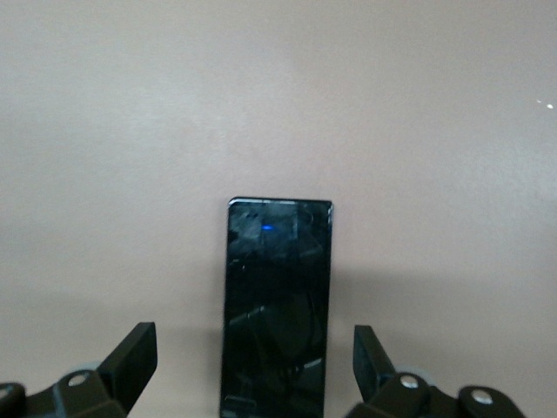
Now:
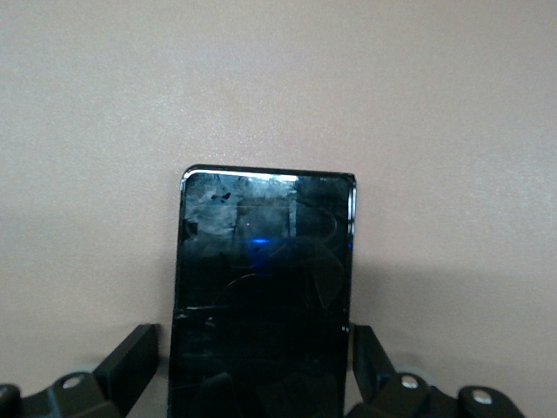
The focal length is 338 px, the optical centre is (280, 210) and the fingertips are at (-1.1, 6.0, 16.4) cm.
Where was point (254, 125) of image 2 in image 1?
[270, 169]
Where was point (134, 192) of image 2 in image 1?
[196, 213]
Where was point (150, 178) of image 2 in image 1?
[206, 203]
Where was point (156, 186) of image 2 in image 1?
[210, 209]
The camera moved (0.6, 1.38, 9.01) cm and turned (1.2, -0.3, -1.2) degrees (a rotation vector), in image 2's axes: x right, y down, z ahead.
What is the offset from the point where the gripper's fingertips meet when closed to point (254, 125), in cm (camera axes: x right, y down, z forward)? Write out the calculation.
In image 1: (270, 169)
Lens distortion: small
Without the rotation = (270, 169) rotated by (-1.2, 0.3, 1.2) degrees = (273, 176)
Parallax in y = 176 - 125 = 51 px
Pixels from centre = 176 - 210 = -34 px
Depth = (focal length × move down - pixels from centre × move ahead) / parallax = (338 × 1.38 - (-34) × 9.01) / 51 = (466.44 - (-306.34)) / 51 = 772.78 / 51 = 15.2 cm
Right of the camera = (x - centre x) × depth / focal length = (254 - 280) × 15.2 / 338 = -1.2 cm
Down from the camera = (y - centre y) × depth / focal length = (125 - 210) × 15.2 / 338 = -3.8 cm
From the fingertips = (right, down, depth) - fingertips = (-1.2, -3.8, 15.2) - (-1.1, 6.0, 16.4) = (-0.1, -9.8, -1.2) cm
If I closed now, would that point be between the fingertips? no
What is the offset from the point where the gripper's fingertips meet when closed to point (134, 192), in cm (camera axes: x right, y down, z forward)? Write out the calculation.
In image 1: (196, 213)
Lens distortion: small
Without the rotation = (196, 213) rotated by (-1.2, 0.3, 1.2) degrees = (198, 218)
Parallax in x = 198 - 134 = 64 px
Pixels from centre = 198 - 280 = -82 px
Depth = (focal length × move right - pixels from centre × move ahead) / parallax = (338 × 0.6 - (-82) × 9.01) / 64 = (202.8 - (-738.82)) / 64 = 941.62 / 64 = 14.7 cm
Right of the camera = (x - centre x) × depth / focal length = (134 - 280) × 14.7 / 338 = -6.3 cm
Down from the camera = (y - centre y) × depth / focal length = (192 - 210) × 14.7 / 338 = -0.8 cm
From the fingertips = (right, down, depth) - fingertips = (-6.3, -0.8, 14.7) - (-1.1, 6.0, 16.4) = (-5.2, -6.8, -1.7) cm
If I closed now, would that point be between the fingertips? no
